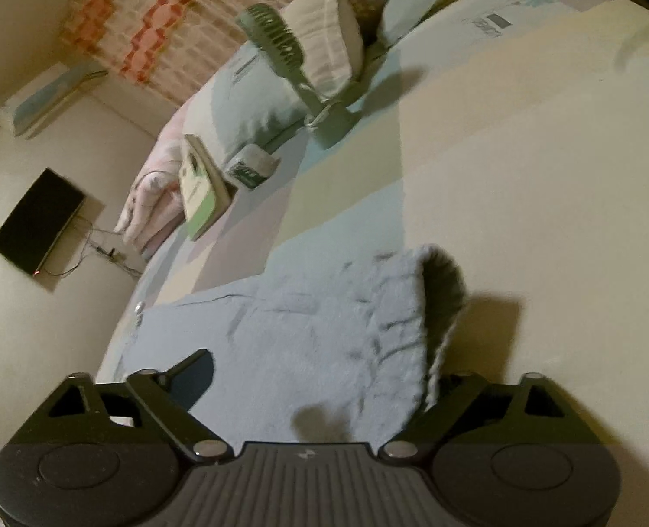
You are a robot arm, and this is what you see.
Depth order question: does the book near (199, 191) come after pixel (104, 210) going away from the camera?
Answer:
no
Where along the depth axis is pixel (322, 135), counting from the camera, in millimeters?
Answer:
around 394 millimeters
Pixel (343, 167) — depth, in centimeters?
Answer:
around 33.2 centimeters
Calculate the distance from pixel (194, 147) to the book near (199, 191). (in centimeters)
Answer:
around 11.1 centimeters
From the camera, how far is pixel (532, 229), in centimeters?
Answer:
around 13.2 centimeters
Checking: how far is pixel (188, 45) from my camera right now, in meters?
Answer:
around 1.901 meters
